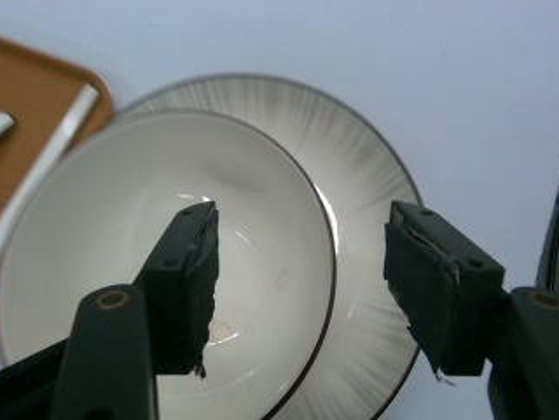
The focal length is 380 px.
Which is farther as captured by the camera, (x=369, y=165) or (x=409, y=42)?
(x=409, y=42)

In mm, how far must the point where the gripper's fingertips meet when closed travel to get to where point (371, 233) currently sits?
80

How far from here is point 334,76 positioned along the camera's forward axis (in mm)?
227

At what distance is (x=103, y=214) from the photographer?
16.5cm

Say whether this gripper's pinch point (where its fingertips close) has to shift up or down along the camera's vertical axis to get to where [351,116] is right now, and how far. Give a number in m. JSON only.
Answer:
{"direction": "up", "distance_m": 0.051}

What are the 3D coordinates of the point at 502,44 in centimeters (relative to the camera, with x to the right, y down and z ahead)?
(13.2, -9.8, 22.6)

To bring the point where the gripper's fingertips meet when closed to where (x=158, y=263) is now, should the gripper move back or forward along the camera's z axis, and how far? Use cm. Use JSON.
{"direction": "back", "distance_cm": 4.1}

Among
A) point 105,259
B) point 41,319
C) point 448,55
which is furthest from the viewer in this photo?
point 448,55

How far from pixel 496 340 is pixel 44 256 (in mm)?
148

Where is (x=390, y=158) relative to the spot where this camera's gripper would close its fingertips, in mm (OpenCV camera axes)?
(45, -30, 64)

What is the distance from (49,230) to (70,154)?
0.030m

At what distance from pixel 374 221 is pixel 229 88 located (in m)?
0.099

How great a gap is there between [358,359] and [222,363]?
0.059 metres

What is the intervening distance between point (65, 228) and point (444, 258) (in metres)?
0.139

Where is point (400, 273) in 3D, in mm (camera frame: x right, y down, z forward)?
(29, 15, 93)

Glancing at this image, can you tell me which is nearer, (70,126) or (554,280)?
(70,126)

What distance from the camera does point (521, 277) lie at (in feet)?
0.611

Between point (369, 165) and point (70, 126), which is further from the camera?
point (70, 126)

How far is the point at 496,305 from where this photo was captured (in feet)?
0.231

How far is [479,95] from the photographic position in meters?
0.218

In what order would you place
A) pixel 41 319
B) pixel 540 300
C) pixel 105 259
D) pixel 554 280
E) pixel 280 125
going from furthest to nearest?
pixel 554 280 → pixel 280 125 → pixel 105 259 → pixel 41 319 → pixel 540 300

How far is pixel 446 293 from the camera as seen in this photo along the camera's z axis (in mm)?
73

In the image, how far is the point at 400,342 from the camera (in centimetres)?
15.9

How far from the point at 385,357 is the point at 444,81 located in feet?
0.520

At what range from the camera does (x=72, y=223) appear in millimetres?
152

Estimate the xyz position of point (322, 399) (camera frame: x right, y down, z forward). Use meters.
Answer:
(0.018, 0.080, 0.161)

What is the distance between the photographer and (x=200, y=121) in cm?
14.4
